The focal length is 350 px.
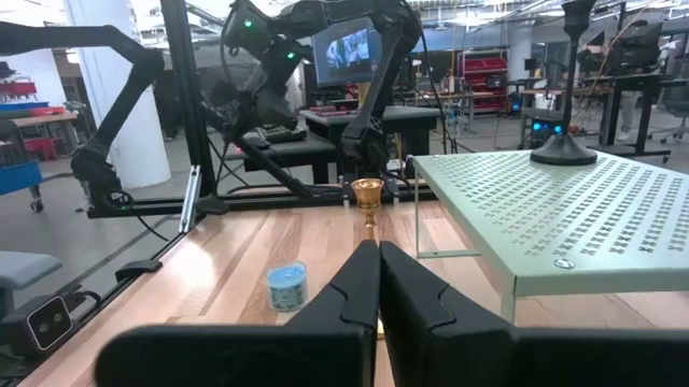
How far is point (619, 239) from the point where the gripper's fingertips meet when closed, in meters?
0.194

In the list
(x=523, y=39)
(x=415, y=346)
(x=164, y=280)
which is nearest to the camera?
(x=415, y=346)

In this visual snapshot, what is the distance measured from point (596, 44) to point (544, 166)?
4.485 m

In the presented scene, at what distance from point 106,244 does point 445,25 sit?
4.123 metres

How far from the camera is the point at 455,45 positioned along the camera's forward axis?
422.5 centimetres

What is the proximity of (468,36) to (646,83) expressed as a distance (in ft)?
6.118

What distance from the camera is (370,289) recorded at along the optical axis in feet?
0.232

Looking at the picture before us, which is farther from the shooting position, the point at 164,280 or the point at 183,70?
the point at 183,70

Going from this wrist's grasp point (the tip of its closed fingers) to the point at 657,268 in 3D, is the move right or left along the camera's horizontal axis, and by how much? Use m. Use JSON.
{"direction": "right", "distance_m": 0.156}

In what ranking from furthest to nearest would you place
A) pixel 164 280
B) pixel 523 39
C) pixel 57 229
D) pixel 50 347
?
1. pixel 523 39
2. pixel 57 229
3. pixel 164 280
4. pixel 50 347

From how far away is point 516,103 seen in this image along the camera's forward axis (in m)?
4.252

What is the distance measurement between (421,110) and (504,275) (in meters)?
1.074

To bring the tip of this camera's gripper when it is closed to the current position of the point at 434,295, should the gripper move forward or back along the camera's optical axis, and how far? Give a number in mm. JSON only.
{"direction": "back", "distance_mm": 42}

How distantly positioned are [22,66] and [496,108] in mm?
5430

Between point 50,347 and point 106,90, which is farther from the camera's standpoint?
point 106,90

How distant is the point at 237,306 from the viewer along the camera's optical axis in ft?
1.403

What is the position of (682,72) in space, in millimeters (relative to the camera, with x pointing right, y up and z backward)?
(3282, 1192, -3353)

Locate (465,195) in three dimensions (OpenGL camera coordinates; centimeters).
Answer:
(10.9, 0.0, -31.2)

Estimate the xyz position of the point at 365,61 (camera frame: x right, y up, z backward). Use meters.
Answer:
(0.068, 0.428, -1.113)

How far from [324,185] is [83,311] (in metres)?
0.522

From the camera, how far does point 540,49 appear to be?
165.25 inches

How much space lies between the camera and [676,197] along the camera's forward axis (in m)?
0.284

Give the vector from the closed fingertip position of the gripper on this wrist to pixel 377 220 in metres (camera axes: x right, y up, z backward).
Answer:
(0.052, -0.031, -0.557)

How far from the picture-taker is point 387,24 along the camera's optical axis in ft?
2.403

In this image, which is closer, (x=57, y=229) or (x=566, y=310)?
(x=566, y=310)

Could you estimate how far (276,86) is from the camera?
0.606m

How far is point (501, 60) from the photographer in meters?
4.205
